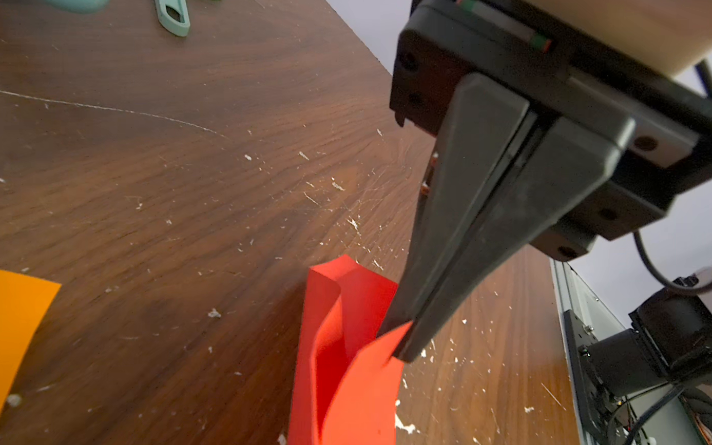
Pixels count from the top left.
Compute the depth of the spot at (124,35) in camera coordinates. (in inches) Approximately 9.5 inches.
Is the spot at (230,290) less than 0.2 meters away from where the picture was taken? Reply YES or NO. YES
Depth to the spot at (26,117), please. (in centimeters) It's 16.3 centimeters away.
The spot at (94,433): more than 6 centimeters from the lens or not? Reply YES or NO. YES
